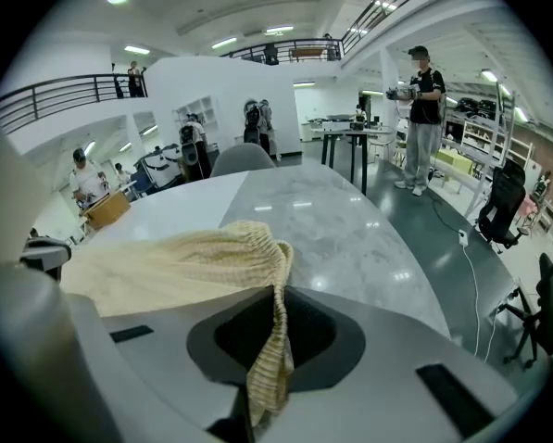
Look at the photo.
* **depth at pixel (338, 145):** 402.7 cm
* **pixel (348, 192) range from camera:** 24.2 cm
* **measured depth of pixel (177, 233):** 23.6 cm
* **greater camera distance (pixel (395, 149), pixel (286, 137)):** Pixel (286, 137)
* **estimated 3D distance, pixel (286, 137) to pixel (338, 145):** 206.6 cm
